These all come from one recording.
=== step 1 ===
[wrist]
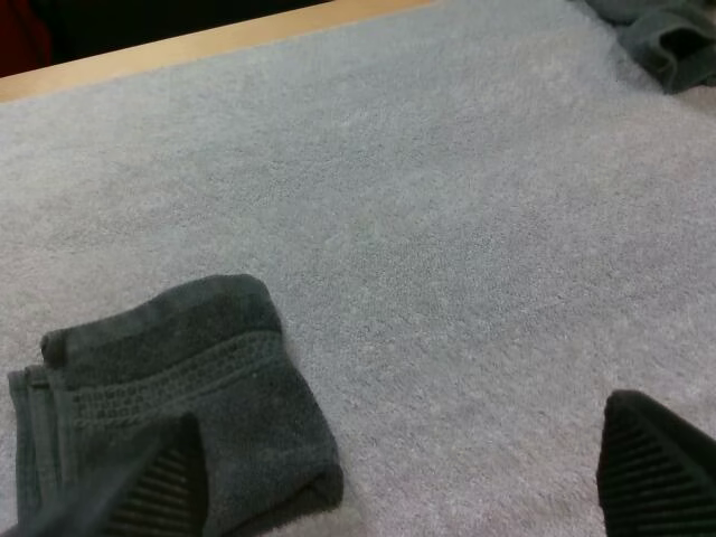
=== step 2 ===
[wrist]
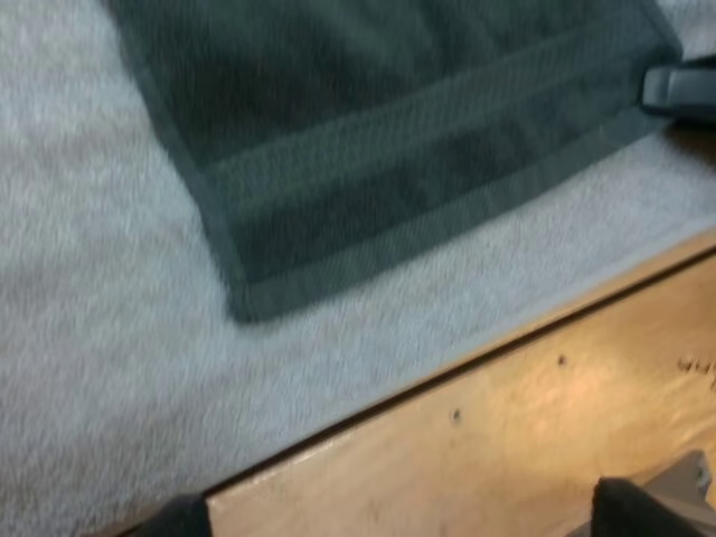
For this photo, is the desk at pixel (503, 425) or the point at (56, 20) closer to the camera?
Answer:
the point at (56, 20)
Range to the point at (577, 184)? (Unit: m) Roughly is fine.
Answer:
roughly 0.39 meters
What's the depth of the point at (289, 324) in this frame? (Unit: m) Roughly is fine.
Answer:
roughly 0.33 meters
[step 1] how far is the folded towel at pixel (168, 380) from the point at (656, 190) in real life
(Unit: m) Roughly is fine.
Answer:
roughly 0.34 meters
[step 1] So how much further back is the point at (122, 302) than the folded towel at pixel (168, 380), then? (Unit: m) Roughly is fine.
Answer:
roughly 0.08 meters
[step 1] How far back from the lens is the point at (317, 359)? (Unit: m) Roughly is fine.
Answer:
roughly 0.40 meters
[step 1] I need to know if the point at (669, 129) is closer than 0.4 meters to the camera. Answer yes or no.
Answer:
no
